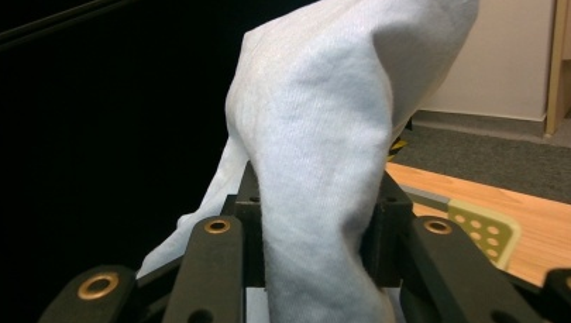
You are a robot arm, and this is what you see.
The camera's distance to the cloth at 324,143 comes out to 7.0 centimetres.
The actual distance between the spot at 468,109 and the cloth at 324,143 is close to 164.8 centimetres.
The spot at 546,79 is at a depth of 117.3 centimetres.
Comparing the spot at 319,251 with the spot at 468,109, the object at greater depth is the spot at 468,109.
